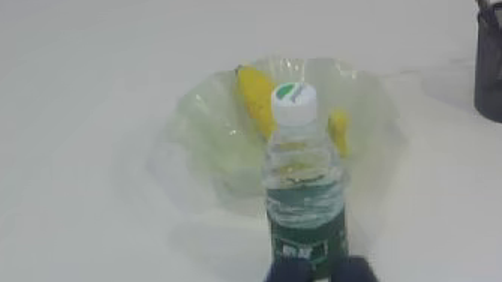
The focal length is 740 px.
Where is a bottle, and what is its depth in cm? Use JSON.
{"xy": [301, 164], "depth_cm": 50.2}
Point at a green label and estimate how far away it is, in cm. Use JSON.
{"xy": [319, 246], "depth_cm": 53.6}
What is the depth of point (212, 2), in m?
1.065
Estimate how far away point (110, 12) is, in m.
1.061
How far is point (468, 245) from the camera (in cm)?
61.3
